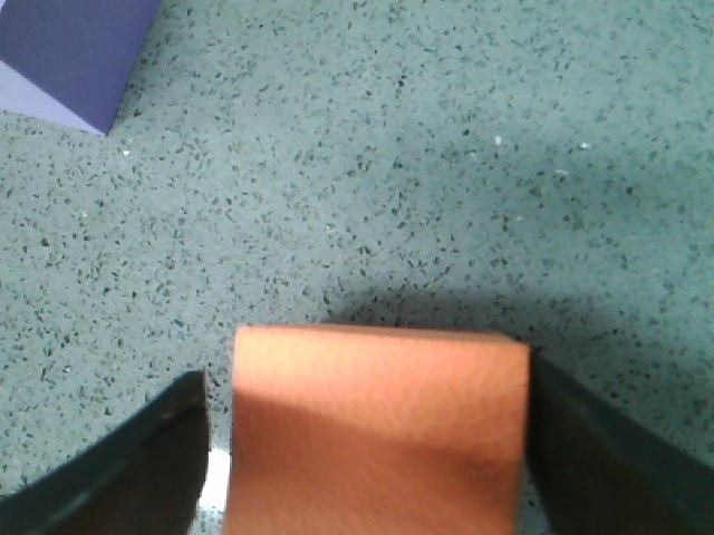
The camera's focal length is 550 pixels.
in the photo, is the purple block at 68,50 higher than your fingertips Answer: yes
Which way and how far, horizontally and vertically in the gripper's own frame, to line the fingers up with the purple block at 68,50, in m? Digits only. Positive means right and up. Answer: (-0.092, 0.070)
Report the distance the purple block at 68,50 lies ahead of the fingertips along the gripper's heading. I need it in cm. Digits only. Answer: 8.5
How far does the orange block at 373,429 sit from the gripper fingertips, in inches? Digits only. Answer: 0.3
